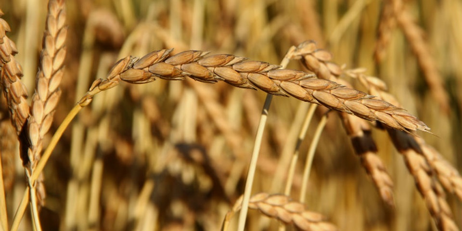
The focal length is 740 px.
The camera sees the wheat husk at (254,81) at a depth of 24.5 cm.
